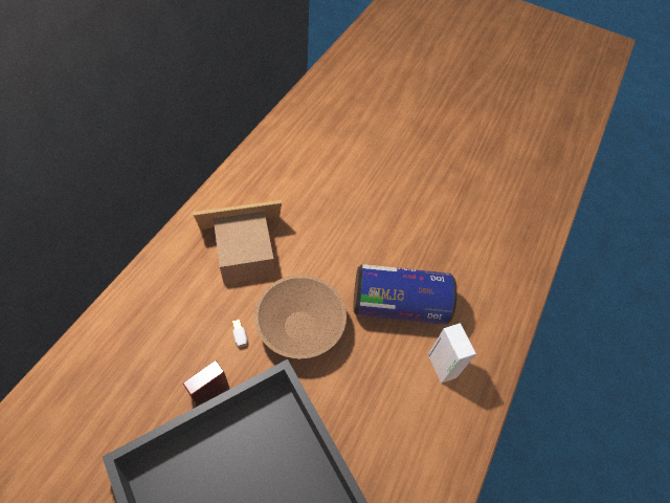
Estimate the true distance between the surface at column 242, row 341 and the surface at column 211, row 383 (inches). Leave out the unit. 3.0
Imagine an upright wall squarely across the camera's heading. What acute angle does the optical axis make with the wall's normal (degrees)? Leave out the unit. 57
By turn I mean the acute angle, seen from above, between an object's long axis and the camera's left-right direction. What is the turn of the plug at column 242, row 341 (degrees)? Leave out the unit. 71
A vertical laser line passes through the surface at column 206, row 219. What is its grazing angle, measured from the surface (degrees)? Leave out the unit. 21
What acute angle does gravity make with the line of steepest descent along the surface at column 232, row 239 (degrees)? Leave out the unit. 90
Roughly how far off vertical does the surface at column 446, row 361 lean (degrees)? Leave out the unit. 0
